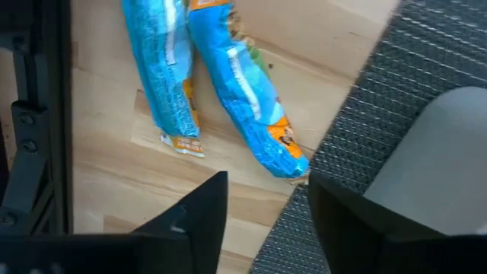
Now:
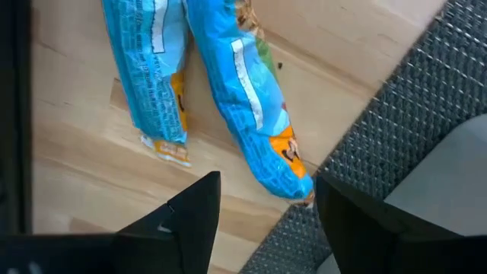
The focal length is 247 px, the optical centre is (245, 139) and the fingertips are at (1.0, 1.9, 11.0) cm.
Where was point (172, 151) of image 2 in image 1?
[187, 145]
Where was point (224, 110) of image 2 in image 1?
[227, 106]
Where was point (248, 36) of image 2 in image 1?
[240, 44]
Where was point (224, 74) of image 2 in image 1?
[224, 75]
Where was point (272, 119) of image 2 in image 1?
[268, 111]
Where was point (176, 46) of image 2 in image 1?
[185, 58]
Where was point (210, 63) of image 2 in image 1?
[212, 68]
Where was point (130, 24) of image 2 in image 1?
[149, 45]
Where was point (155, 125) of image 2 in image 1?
[173, 122]
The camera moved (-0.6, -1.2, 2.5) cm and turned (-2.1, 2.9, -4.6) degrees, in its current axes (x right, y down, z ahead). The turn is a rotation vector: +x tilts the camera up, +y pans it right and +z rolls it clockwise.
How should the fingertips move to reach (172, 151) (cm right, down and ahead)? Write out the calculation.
Same point in image 1: (187, 145)
Lens distortion: small
Without the rotation = (187, 145) rotated by (2.1, -2.9, 4.6) degrees = (174, 131)
Shift in y = 131 - 151 = -20 px
Pixels from centre = 131 - 139 = -8 px
Depth = (focal length × move down - pixels from centre × move ahead) / shift = (247 × (-1.2) - (-8) × 2.5) / (-20) = (-296.4 - (-20)) / (-20) = -276.4 / (-20) = 13.8 cm
Right of the camera = (x - centre x) × depth / focal length = (172 - 245) × 13.8 / 247 = -4.1 cm
Down from the camera = (y - centre y) × depth / focal length = (151 - 139) × 13.8 / 247 = 0.7 cm
Offset = (right, down, depth) - fingertips = (-4.1, 0.7, 13.8) - (1.0, 1.9, 11.0) = (-5.1, -1.2, 2.8) cm
Between the fingers? no
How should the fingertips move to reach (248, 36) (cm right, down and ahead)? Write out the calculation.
Same point in image 1: (240, 44)
Lens distortion: small
Without the rotation = (240, 44) rotated by (2.1, -2.9, 4.6) degrees = (235, 33)
Shift in x = 235 - 248 = -13 px
Pixels from centre = 235 - 245 = -10 px
Depth = (focal length × move right - pixels from centre × move ahead) / shift = (247 × (-0.6) - (-10) × 2.5) / (-13) = (-148.2 - (-25)) / (-13) = -123.2 / (-13) = 9.5 cm
Right of the camera = (x - centre x) × depth / focal length = (248 - 245) × 9.5 / 247 = 0.1 cm
Down from the camera = (y - centre y) × depth / focal length = (36 - 139) × 9.5 / 247 = -4.0 cm
Offset = (right, down, depth) - fingertips = (0.1, -4.0, 9.5) - (1.0, 1.9, 11.0) = (-0.9, -5.9, -1.5) cm
Between the fingers? no
